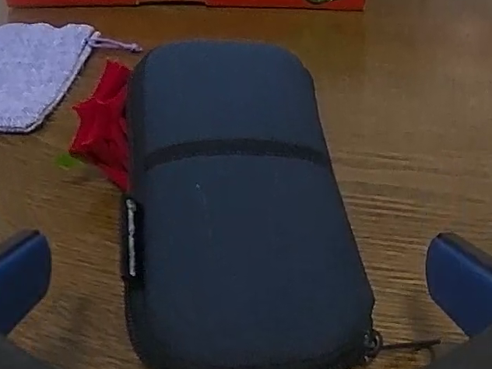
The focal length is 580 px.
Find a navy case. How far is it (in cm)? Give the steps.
Position in the image: (240, 201)
Endpoints: (122, 224), (345, 209)
Size in pixels = sqrt((345 - 122)^2 + (224 - 209)^2) = 224 px
Real size: about 6.9 cm
Distance = focal length * real size / size in pixels = 580 * 6.9 / 224 = 17.9 cm
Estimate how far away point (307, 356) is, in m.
0.14
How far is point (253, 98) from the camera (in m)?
0.21
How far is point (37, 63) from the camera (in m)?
0.36
